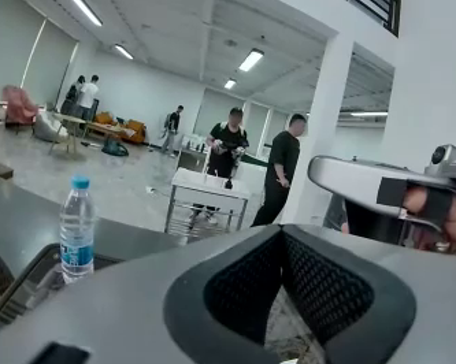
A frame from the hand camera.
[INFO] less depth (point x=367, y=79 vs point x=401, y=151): Point x=401, y=151
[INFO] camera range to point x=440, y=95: 3.9ft
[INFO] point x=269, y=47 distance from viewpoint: 8.7ft
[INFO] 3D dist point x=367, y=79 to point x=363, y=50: 4.7ft
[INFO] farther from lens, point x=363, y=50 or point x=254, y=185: Point x=254, y=185
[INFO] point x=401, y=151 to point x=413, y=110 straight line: 1.5ft
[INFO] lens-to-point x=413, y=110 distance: 4.9ft
